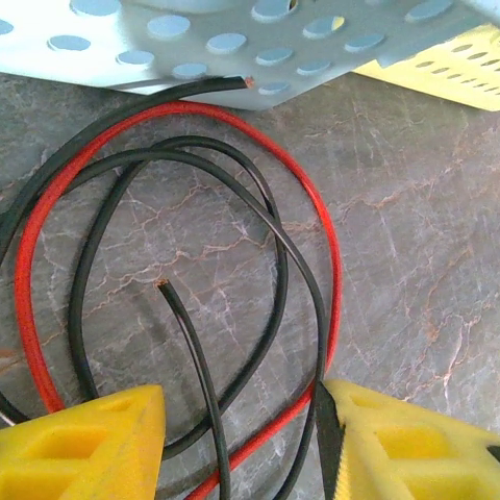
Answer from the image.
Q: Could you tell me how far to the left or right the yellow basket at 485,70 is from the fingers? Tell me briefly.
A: Just about 114 millimetres to the right.
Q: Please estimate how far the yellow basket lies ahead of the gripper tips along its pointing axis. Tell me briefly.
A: Around 141 millimetres forward.
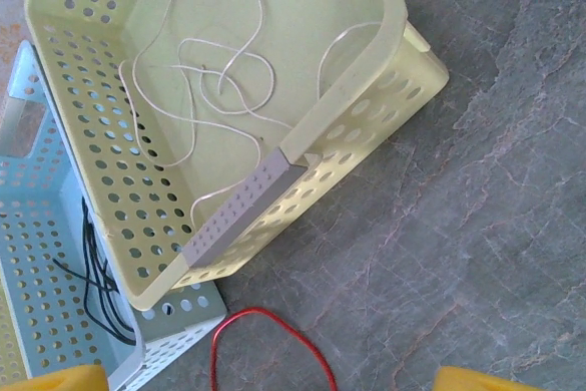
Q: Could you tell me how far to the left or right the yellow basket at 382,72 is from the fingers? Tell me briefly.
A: Just about 36 millimetres to the right.
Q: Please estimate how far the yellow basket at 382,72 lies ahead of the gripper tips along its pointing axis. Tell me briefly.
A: Around 67 millimetres forward.
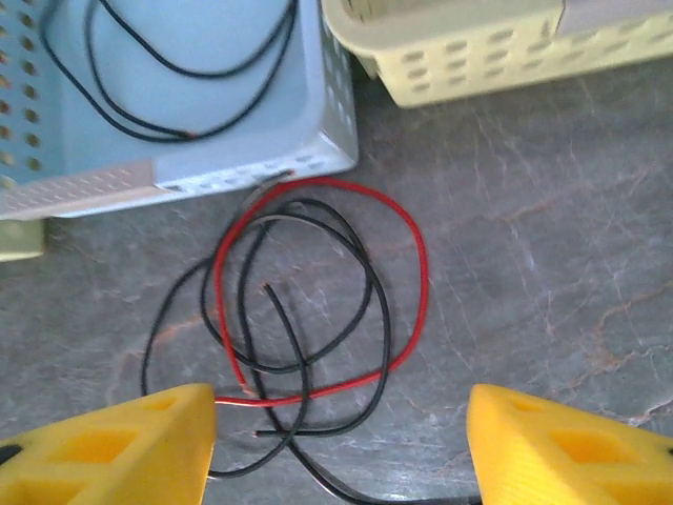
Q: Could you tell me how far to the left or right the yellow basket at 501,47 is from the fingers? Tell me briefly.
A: Just about 56 millimetres to the right.
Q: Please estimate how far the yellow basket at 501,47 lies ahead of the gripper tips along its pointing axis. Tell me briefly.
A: Around 91 millimetres forward.
